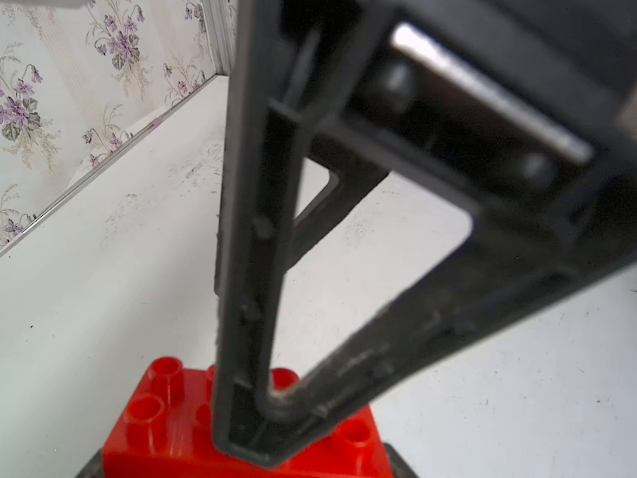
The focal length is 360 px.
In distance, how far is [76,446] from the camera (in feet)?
0.94

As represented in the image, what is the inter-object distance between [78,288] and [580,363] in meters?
0.52

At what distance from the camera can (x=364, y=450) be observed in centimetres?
8.4

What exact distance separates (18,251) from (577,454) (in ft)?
2.10

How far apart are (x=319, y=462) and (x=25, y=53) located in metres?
0.64

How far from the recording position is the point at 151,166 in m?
0.56

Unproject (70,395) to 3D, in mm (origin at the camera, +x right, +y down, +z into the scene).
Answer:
(-247, 146, 317)

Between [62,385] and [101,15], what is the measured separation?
54.5 centimetres

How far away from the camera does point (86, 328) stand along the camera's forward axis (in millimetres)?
367

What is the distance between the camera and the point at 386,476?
0.08 meters

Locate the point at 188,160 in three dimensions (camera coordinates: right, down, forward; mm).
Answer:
(-212, -119, 566)

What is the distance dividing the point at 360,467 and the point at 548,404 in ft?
1.00

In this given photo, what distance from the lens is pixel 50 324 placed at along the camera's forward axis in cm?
37.0

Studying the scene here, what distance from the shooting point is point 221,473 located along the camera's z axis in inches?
2.98

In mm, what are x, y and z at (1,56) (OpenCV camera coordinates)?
(-436, -238, 438)

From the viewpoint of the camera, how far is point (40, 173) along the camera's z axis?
515 millimetres

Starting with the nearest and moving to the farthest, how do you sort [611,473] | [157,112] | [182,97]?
[611,473] < [157,112] < [182,97]

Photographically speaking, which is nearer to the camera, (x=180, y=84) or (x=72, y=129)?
(x=72, y=129)

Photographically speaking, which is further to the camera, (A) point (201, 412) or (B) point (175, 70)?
(B) point (175, 70)

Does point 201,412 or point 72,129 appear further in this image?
point 72,129

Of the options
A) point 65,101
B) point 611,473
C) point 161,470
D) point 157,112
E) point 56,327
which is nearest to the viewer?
point 161,470

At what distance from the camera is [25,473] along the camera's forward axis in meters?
0.27

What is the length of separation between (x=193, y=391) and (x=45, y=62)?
622mm
